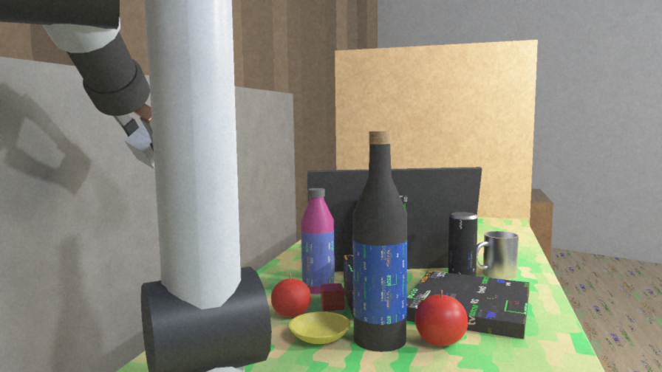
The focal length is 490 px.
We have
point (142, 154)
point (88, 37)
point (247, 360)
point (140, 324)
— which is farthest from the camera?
point (140, 324)

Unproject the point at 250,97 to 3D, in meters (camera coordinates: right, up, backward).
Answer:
(-0.226, 0.252, -1.380)

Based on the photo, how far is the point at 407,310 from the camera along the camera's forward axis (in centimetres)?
76.9

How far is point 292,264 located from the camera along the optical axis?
42.53 inches

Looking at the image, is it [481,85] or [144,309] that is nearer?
[144,309]

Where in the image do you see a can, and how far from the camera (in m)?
[462,243], 0.916 m

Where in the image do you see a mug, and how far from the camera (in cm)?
(499,255), 95.9 cm

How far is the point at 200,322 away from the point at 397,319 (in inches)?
12.44

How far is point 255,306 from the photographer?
1.535 ft

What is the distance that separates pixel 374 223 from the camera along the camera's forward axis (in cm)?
64.8

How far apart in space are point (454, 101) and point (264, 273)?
863mm

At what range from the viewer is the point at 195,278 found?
443 mm

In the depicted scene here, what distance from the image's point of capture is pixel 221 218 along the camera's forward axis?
44.6 centimetres

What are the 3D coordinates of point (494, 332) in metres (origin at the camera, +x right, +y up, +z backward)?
(0.241, -0.216, -0.718)

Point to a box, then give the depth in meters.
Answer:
(479,300), 0.790 meters

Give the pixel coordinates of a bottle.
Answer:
(317,243)

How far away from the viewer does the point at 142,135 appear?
2.399ft

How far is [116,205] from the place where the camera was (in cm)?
86.7

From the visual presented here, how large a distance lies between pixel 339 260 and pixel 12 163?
60.0cm

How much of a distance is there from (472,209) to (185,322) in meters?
0.704

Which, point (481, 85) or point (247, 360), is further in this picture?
point (481, 85)
